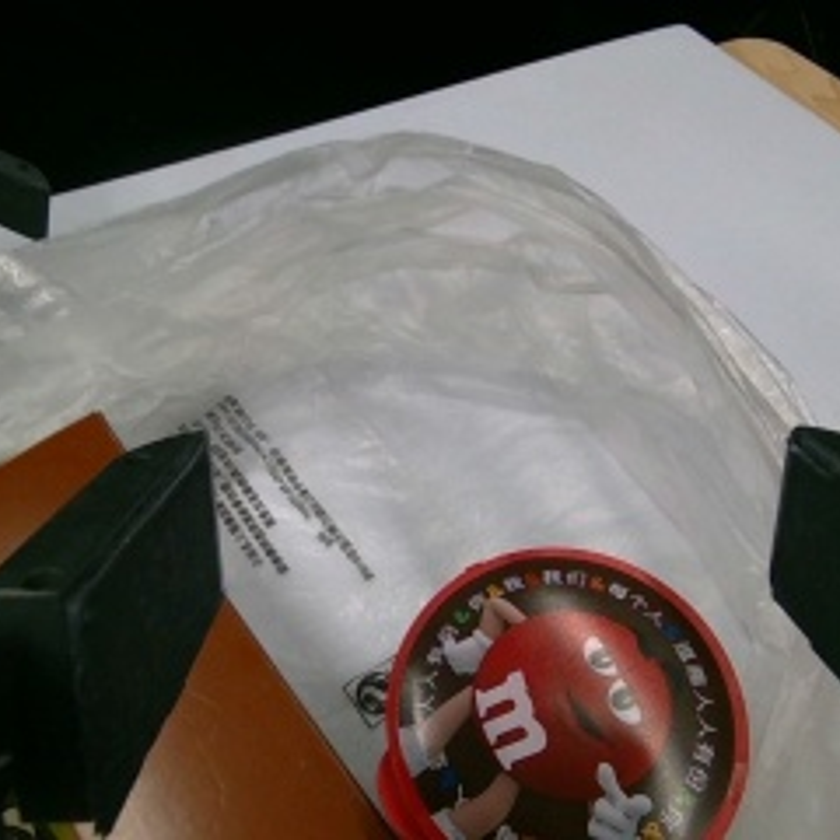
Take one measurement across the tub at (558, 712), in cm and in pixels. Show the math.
True size ≈ 6.2 cm
Edge pixels: (390, 693), (740, 693)
Size in pixels = 740 - 390 = 350 px
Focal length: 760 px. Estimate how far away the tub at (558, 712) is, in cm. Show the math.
Distance from the camera = focal length × true size / size in pixels = 760 × 6.2 / 350 = 13.5 cm
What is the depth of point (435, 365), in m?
0.271
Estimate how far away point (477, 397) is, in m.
0.270
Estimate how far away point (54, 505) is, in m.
0.190
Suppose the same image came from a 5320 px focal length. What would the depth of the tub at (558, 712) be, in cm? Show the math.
Distance from the camera = focal length × true size / size in pixels = 5320 × 6.2 / 350 = 94.2 cm
